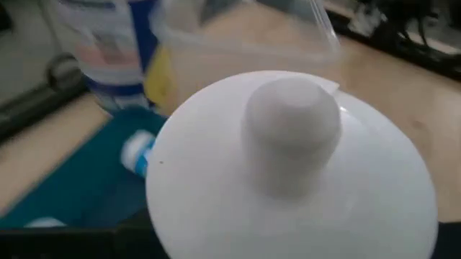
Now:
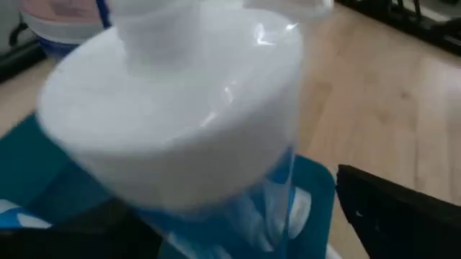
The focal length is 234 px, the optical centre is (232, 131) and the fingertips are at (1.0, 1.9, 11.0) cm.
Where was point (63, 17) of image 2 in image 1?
[111, 65]
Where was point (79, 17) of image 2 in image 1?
[124, 64]
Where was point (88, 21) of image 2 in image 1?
[131, 67]
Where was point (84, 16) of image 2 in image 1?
[128, 63]
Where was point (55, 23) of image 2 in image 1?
[105, 69]
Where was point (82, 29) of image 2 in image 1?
[126, 72]
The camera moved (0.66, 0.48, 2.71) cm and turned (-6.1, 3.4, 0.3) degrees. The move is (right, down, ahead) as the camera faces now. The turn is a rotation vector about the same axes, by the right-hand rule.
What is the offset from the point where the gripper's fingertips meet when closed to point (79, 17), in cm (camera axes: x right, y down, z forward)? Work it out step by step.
Same point in image 1: (124, 64)
Lens distortion: small
Without the rotation = (124, 64) rotated by (6.1, -3.4, -0.3) degrees = (102, 34)
Shift in x = 102 − 79 = 23 px
Pixels from centre = 102 − 232 = -130 px
Depth = (focal length × move right − pixels from centre × move ahead) / shift = (234 × 0.66 − (-130) × 2.71) / 23 = (154.44 − (-352.3)) / 23 = 506.74 / 23 = 22.0 cm
Right of the camera ≈ -14.6 cm
Down from the camera ≈ -10.9 cm
From the fingertips = (right, down, depth) − fingertips = (-14.6, -10.9, 22.0) − (1.0, 1.9, 11.0) = (-15.6, -12.8, 11.0) cm
Would the fingertips close on that exact spot? no
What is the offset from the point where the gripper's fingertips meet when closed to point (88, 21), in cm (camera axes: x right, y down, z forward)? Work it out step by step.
Same point in image 1: (131, 67)
Lens distortion: small, but the shift is too small to rely on once the turn is undone
Depth ≈ 22.3 cm
Right of the camera ≈ -13.9 cm
Down from the camera ≈ -10.6 cm
From the fingertips = (right, down, depth) − fingertips = (-13.9, -10.6, 22.3) − (1.0, 1.9, 11.0) = (-14.9, -12.5, 11.3) cm
Would the fingertips close on that exact spot? no
